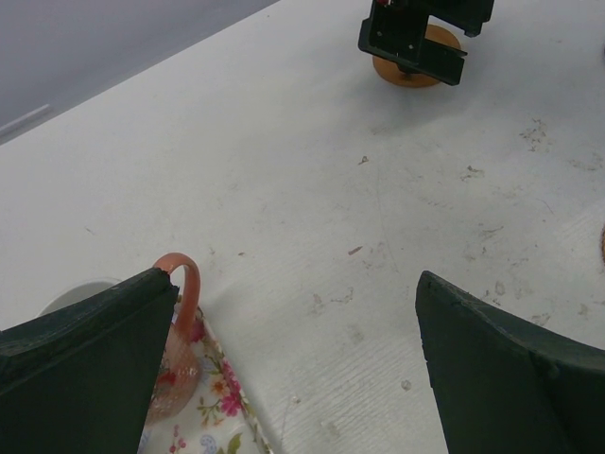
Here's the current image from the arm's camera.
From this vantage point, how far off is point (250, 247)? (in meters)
Approx. 0.355 m
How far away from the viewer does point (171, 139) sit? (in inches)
Approx. 17.2 in
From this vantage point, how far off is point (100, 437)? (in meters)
Approx. 0.098 m
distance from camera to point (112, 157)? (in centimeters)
Approx. 44.0 cm
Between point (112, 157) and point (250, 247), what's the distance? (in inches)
Approx. 8.0 in
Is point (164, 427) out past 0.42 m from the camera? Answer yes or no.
No
